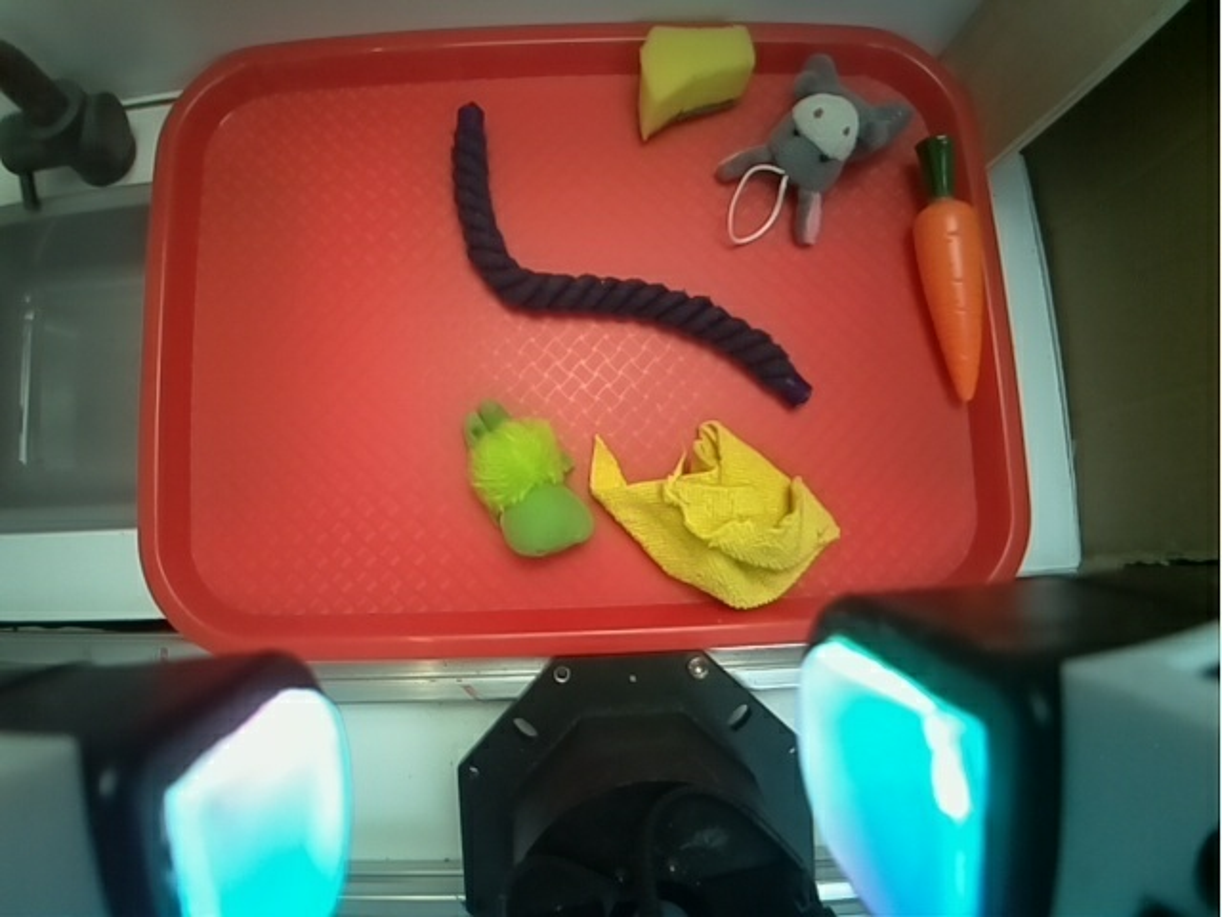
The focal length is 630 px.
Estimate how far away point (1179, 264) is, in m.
0.242
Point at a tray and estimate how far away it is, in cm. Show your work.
Position in the image: (327, 381)
Edges: (144, 353), (1006, 325)
Size in pixels = sqrt((1006 - 144)**2 + (353 - 325)**2) = 862 px
True size ~ 41.2 cm
Distance from the camera = focal length * true size / size in pixels = 630 * 41.2 / 862 = 30.1 cm
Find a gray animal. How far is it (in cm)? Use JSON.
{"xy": [821, 144], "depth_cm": 28.5}
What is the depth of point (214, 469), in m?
0.298
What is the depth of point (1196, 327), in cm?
23.8
